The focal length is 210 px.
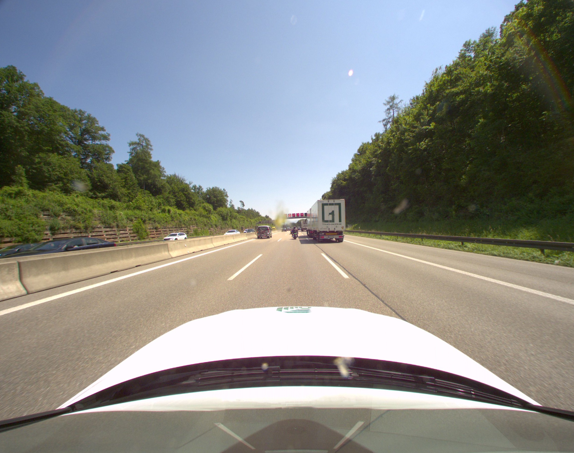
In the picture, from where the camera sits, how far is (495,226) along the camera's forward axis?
45.2ft

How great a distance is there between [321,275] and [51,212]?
36960 mm

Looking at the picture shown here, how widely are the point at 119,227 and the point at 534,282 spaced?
46727mm

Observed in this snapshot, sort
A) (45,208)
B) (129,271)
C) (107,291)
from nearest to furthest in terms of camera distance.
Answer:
(107,291), (129,271), (45,208)

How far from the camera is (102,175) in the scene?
5503cm

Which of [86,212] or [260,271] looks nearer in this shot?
[260,271]

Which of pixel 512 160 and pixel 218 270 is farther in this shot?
pixel 512 160

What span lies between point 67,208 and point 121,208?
1040 centimetres

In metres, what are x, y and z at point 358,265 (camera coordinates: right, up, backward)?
(2.59, -1.52, -8.19)

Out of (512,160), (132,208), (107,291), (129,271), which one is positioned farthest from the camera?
(132,208)

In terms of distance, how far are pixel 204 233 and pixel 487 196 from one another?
2656 inches

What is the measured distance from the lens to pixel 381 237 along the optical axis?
23.6 metres

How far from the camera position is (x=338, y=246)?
654 inches

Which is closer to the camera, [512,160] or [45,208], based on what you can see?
[512,160]

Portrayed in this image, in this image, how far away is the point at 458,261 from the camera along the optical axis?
341 inches

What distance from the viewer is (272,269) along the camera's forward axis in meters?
7.80

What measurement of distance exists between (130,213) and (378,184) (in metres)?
49.8

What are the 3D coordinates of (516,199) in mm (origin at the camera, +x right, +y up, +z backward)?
(15002, 1664, -14256)

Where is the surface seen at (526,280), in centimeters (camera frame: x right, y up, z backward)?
(617, -142, -563)

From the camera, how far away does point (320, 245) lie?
1750cm

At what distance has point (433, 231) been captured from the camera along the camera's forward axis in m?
18.8

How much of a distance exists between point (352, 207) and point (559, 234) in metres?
60.7

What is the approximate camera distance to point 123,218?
37.6 m
